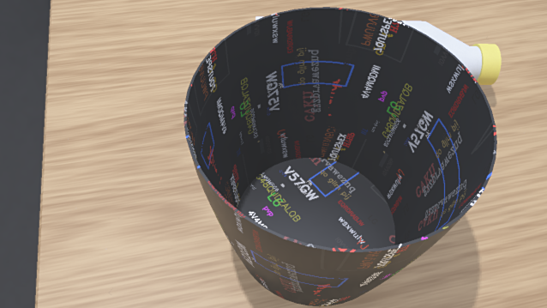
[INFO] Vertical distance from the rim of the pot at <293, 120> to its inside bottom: 11.5 cm
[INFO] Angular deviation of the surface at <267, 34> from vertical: 5°
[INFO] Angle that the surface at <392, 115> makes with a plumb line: 10°
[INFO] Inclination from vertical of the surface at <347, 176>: 90°
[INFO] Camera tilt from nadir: 35°
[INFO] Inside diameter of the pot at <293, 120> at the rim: 14.0 cm
